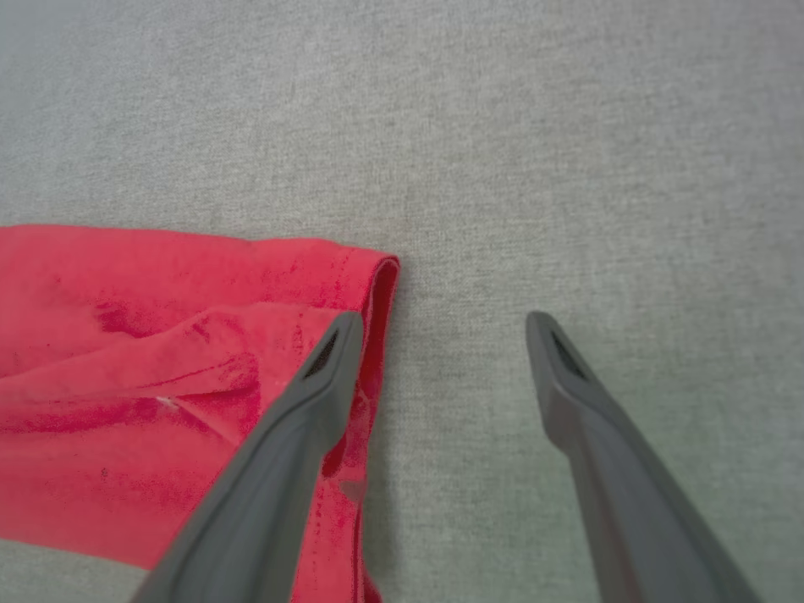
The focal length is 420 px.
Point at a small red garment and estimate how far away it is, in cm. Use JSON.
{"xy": [106, 345], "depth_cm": 15.6}
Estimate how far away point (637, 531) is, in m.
0.061
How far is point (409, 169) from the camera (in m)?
0.157
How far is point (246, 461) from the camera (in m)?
0.067
